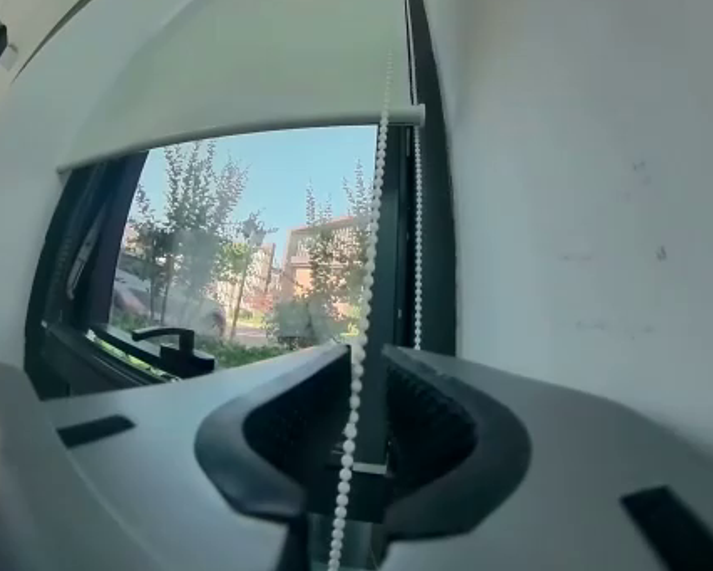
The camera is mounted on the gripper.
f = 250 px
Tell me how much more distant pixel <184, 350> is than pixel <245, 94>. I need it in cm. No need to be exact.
13 centimetres

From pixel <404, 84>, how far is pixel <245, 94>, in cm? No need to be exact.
21 centimetres

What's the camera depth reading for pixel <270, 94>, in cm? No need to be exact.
25 centimetres

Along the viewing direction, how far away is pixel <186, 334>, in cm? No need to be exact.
39 centimetres

